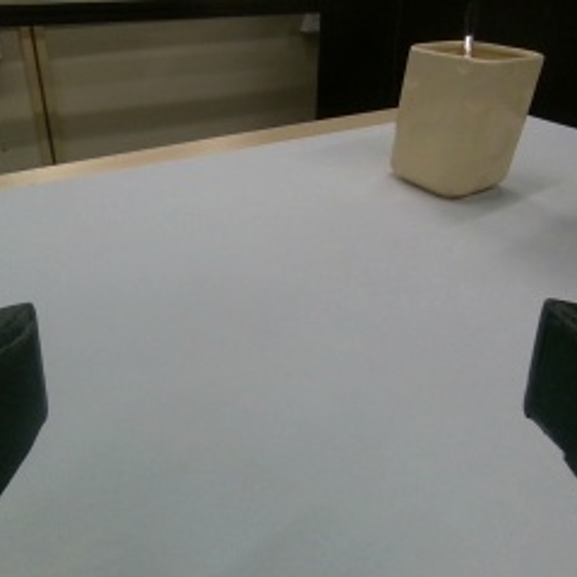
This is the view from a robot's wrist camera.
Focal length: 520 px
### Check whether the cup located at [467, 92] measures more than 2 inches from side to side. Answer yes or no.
yes

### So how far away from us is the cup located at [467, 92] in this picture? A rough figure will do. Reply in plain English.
The image puts the cup located at [467, 92] at a depth of 15 inches.

